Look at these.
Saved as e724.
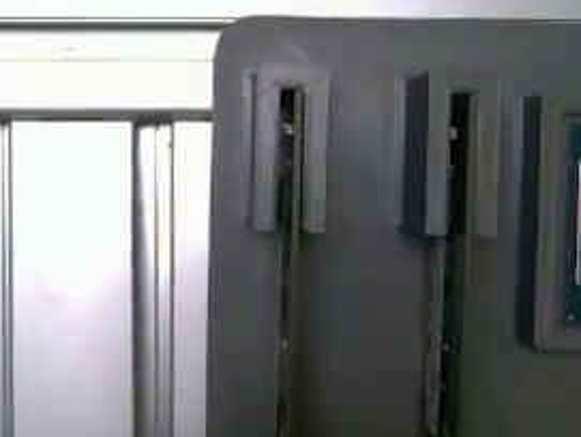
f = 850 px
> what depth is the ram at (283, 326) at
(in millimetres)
About 191 millimetres
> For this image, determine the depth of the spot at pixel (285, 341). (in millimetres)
About 189 millimetres
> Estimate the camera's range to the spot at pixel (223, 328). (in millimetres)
About 194 millimetres
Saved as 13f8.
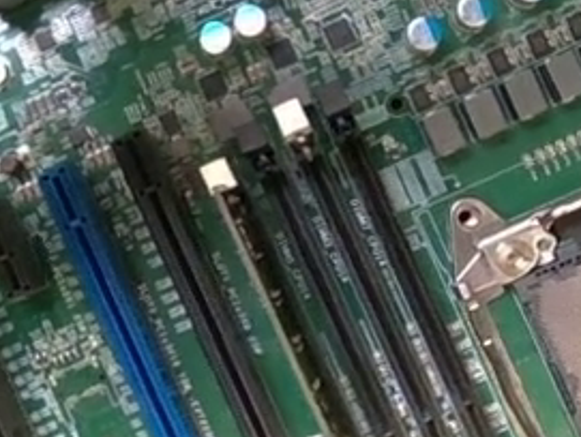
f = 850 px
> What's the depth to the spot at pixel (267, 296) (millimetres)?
About 210 millimetres
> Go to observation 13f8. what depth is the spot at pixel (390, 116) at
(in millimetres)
About 212 millimetres
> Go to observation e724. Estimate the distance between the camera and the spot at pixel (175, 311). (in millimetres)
About 207 millimetres
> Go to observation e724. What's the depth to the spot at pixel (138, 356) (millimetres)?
About 211 millimetres
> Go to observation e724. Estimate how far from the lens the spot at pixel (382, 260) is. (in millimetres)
About 197 millimetres
